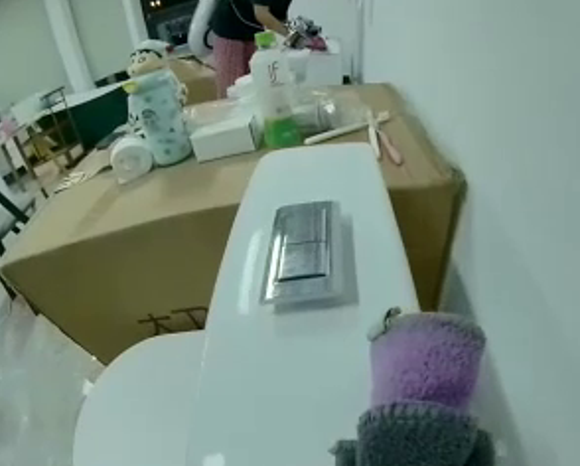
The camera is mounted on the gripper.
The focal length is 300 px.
Q1. What's the length of the vector from the point at (312, 95) to the point at (137, 269)? Report lengths in meters. Digits only.
A1. 0.434

Q2. distance camera the point at (312, 95)
Report lengths in meters. Digits only.
A2. 0.598

Q3. Can you tell how far the point at (431, 72) is from the camera? Report lengths in meters. Digits only.
A3. 0.488

Q4. Need depth of the point at (259, 356) from the camera. Report lengths in meters. Digits only.
A4. 0.157

Q5. Tell me the distance from the viewpoint to the point at (320, 68). Report lengths in meters. Digits only.
A5. 1.809

Q6. Give me the range from the camera to the point at (137, 269). Report lengths in meters. Digits only.
A6. 0.512

Q7. State how much farther from the camera the point at (332, 72) is than the point at (373, 160). Report lengths in meters. Digits only.
A7. 1.518

